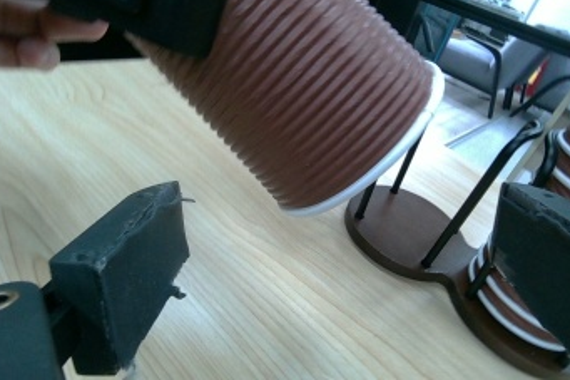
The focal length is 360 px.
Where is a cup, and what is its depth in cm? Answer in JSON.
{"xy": [306, 86], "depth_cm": 11.2}
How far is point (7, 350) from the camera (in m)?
0.046
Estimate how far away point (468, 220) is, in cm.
37.2
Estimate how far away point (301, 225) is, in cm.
29.4
